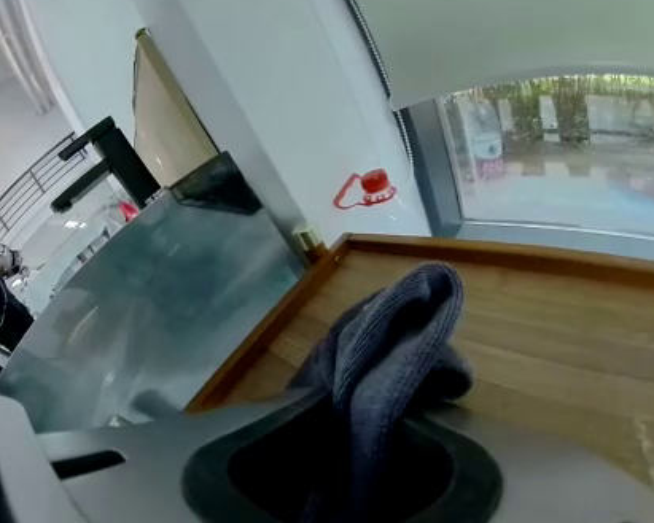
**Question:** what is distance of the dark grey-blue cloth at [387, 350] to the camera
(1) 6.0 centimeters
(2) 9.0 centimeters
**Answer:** 2

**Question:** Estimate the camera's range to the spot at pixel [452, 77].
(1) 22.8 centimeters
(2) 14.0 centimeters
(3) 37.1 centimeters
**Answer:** 1

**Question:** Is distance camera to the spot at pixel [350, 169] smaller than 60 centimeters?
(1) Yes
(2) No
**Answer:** 1

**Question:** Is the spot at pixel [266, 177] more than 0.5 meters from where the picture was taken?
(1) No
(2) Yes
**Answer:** 1

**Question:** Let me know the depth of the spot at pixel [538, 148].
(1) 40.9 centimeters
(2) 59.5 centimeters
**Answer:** 1

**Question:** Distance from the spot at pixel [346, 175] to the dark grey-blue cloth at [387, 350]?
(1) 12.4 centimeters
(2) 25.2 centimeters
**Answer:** 2

